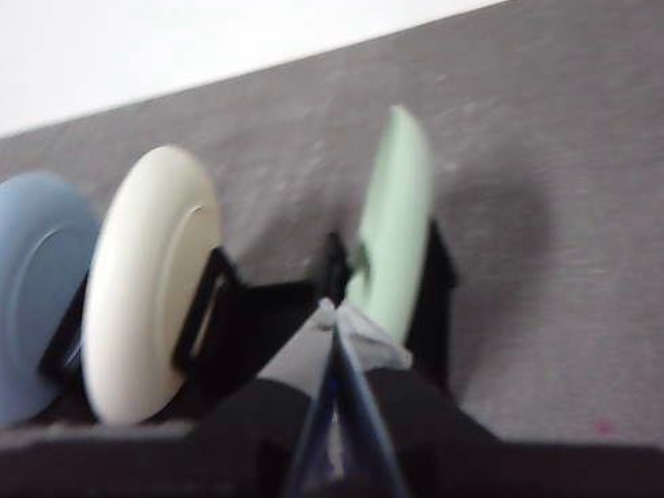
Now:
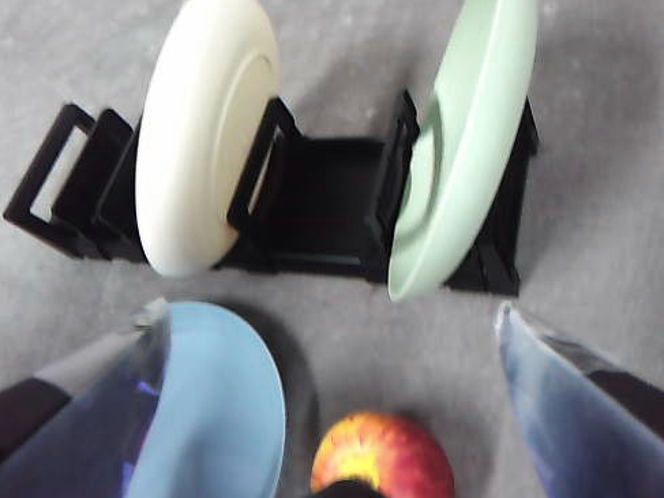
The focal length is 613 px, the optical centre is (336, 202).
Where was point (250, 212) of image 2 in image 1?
[194, 355]
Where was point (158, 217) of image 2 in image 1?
[104, 358]
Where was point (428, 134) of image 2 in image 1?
[358, 273]
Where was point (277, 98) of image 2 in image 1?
[219, 249]
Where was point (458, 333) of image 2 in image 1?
hidden
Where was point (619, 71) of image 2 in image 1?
[516, 212]
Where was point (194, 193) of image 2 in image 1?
[140, 334]
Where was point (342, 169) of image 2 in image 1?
[282, 316]
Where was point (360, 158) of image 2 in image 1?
[298, 304]
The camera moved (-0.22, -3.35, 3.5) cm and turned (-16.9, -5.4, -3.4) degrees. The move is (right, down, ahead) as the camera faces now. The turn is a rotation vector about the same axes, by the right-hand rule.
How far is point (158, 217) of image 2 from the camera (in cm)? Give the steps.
Same point in image 1: (104, 358)
Lens distortion: small
Without the rotation = (104, 358) rotated by (16.9, 5.4, 3.4) degrees = (170, 161)
Disparity in y = 161 - 217 = -56 px
Pixels from centre = 161 - 202 = -41 px
Depth = (focal length * move down - pixels from centre * move ahead) / disparity = (613 * (-3.35) - (-41) * 3.5) / (-56) = (-2053.55 - (-143.5)) / (-56) = -1910.05 / (-56) = 34.1 cm
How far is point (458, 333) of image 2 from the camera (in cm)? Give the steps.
Same point in image 1: hidden, so can't triangulate
Depth by eye: about 38.3 cm
